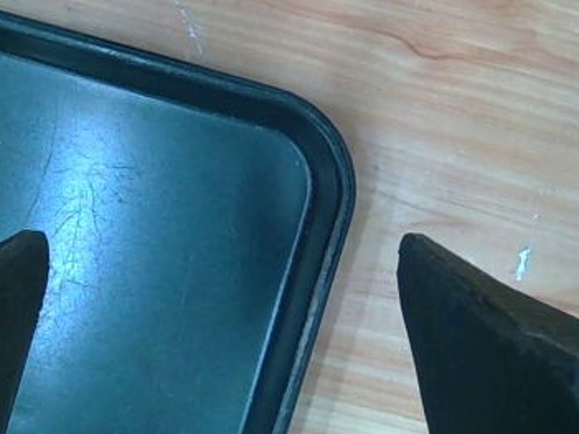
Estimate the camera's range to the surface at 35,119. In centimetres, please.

Maybe 25.4cm.

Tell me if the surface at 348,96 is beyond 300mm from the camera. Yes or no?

No

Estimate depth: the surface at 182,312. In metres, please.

0.265m.

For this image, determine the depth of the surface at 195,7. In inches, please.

Around 9.8in.

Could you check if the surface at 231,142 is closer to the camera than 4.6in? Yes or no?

No

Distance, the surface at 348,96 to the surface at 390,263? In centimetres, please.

About 6.9cm apart.

